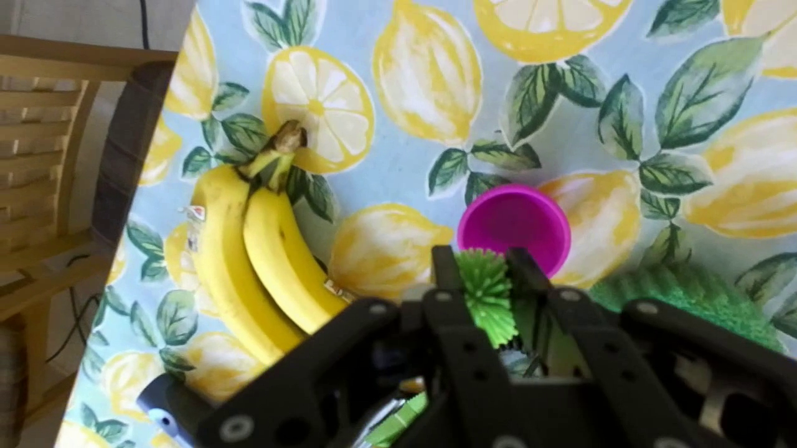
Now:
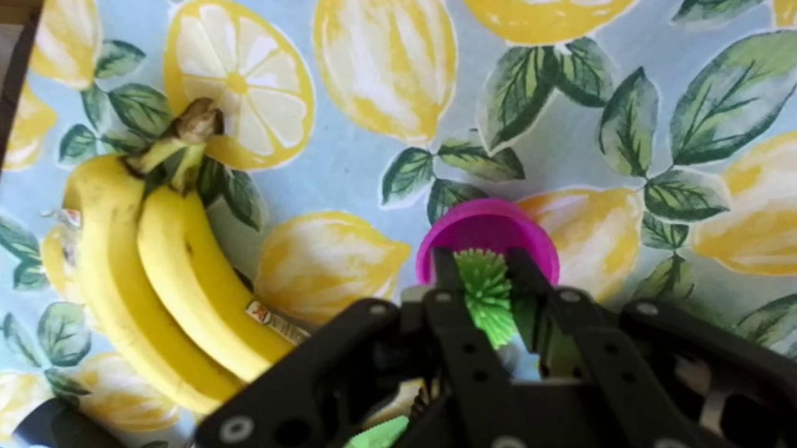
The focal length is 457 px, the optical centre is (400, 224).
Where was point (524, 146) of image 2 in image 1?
[539, 141]
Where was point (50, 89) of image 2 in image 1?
[179, 121]
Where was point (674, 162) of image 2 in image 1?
[661, 147]
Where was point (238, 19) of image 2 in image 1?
[318, 60]
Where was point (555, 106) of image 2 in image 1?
[561, 108]
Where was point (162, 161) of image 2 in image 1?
[262, 169]
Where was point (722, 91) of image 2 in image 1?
[693, 88]
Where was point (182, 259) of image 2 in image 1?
[277, 242]
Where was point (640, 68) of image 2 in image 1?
[625, 75]
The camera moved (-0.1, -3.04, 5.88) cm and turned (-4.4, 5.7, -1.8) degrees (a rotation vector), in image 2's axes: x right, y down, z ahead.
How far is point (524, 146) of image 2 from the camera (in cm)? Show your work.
In image 1: (539, 141)
Lens distortion: small
Corrected for the turn = (539, 141) rotated by (4.4, -5.7, 1.8) degrees = (496, 110)
Shift in y = 110 − 146 = -36 px
Pixels from centre = 110 − 224 = -114 px
Depth = (focal length × move down − pixels from centre × move ahead) ÷ shift = (457 × (-3.04) − (-114) × 5.88) ÷ (-36) = (-1389.28 − (-670.32)) ÷ (-36) = -718.96 ÷ (-36) = 20.0 cm
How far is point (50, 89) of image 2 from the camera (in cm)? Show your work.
In image 1: (179, 121)
Lens distortion: small
Corrected for the turn = (179, 121) rotated by (4.4, -5.7, 1.8) degrees = (118, 68)
Shift in x = 118 − 50 = 68 px
Pixels from centre = 118 − 400 = -282 px
Depth = (focal length × move right − pixels from centre × move ahead) ÷ shift = (457 × (-0.1) − (-282) × 5.88) ÷ 68 = (-45.7 − (-1658.16)) ÷ 68 = 1612.46 ÷ 68 = 23.7 cm
